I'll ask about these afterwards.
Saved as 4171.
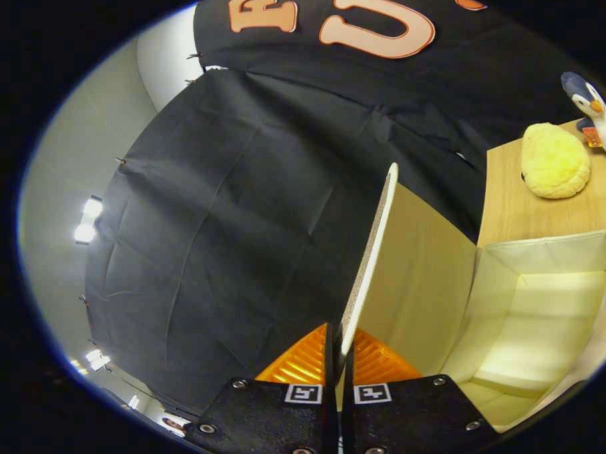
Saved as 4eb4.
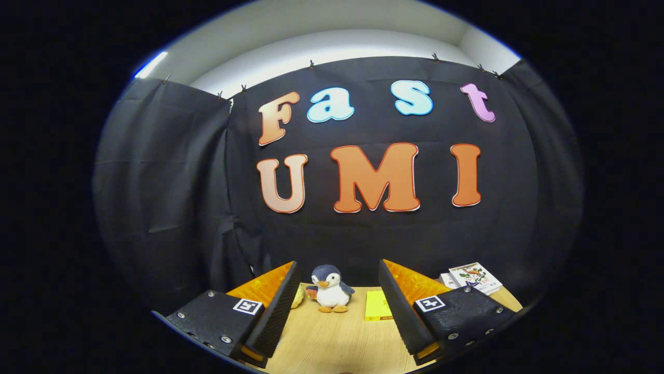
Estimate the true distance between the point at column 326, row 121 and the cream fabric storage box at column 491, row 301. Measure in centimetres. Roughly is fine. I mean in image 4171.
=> roughly 83 centimeters
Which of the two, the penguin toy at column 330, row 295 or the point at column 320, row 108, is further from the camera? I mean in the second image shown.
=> The point at column 320, row 108 is more distant.
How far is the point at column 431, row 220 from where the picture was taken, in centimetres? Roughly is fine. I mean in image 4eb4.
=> The camera is 62 centimeters from the point at column 431, row 220.
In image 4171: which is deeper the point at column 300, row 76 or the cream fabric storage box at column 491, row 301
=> My answer is the point at column 300, row 76.
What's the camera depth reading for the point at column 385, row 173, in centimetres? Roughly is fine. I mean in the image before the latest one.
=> The camera is 78 centimeters from the point at column 385, row 173.
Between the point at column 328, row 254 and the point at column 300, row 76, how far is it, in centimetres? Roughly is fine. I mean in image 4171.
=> Looks like 82 centimeters.
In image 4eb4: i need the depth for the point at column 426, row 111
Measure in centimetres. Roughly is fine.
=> Approximately 59 centimeters.
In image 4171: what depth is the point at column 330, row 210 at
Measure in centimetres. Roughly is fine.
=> Maybe 77 centimeters.
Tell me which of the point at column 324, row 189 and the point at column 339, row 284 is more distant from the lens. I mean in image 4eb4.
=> Farther: the point at column 324, row 189
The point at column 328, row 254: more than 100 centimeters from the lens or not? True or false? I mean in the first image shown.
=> false
